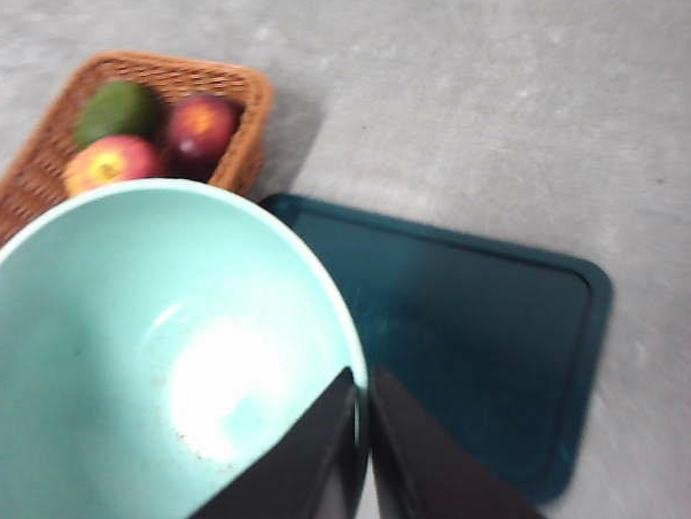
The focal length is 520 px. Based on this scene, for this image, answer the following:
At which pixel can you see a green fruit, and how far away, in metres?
(118, 109), 0.409 metres

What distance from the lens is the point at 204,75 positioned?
0.413m

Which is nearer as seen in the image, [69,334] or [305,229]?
[69,334]

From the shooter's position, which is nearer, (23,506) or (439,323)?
(23,506)

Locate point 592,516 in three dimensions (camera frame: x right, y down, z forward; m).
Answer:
(0.137, 0.142, 0.283)

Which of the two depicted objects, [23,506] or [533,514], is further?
[23,506]

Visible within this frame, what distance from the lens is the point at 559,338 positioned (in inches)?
12.67

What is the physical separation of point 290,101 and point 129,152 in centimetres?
15.1

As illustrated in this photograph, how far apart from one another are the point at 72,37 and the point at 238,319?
1.785 ft

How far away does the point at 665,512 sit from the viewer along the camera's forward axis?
0.275m

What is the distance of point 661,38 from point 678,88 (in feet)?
0.168

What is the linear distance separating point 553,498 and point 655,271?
6.15 inches

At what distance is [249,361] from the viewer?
0.179 meters

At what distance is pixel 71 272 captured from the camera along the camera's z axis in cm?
16.3

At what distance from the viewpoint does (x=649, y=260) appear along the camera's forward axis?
33.2 centimetres

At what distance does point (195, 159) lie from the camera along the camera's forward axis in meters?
0.392

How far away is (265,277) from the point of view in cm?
16.8

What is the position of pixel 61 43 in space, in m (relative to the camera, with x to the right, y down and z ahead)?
(-0.311, -0.237, 0.579)
